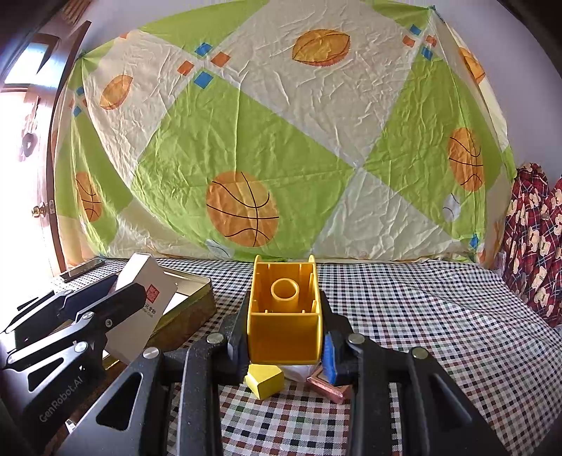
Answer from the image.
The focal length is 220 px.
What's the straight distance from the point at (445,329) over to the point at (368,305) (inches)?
5.1 in
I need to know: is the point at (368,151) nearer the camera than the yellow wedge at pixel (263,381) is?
No
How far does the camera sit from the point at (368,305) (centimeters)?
30.6 cm
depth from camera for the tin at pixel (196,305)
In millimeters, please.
258 mm
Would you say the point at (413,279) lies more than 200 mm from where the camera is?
Yes
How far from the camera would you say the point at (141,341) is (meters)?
0.117 m
